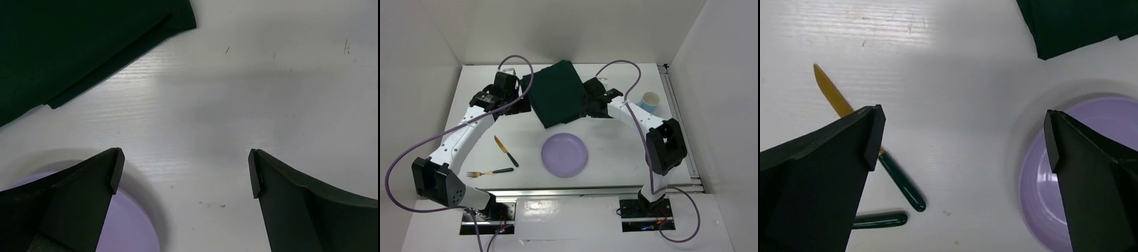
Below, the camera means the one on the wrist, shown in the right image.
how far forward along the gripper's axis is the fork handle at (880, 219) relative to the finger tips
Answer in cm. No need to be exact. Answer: 2 cm
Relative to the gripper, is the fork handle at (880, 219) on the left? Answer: yep
